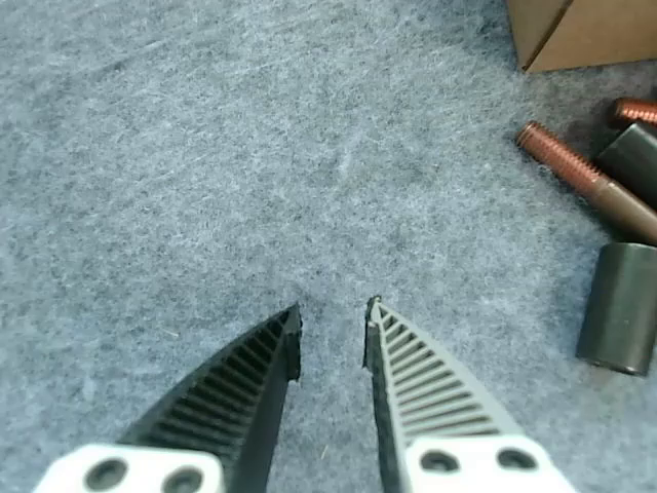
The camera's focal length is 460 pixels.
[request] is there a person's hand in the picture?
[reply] no, there's no hand in view.
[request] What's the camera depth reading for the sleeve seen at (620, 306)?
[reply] 0.13 m
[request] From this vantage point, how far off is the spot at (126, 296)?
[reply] 0.15 m
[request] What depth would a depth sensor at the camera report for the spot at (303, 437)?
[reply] 0.14 m
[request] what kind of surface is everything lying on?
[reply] it's a grey, felt-like fabric surface.
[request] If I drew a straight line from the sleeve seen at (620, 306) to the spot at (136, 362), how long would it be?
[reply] 0.14 m
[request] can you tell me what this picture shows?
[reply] a gripper's two ribbed fingers reach over a grey felt-like surface, with copper-coloured threaded rods, dark cylindrical pieces and part of a brown cardboard-like box off to the right.
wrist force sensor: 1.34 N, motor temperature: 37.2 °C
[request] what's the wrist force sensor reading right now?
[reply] 1.34 N
